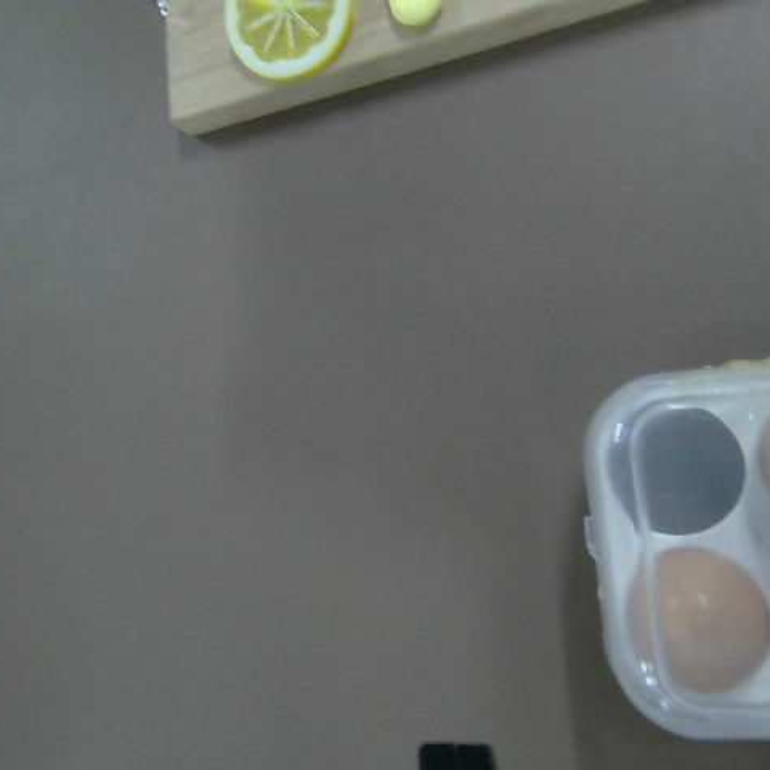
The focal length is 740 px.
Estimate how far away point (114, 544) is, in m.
0.347
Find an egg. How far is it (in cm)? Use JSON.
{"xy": [713, 610], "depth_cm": 21.9}
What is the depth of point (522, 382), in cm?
29.3
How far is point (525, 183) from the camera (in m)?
0.303
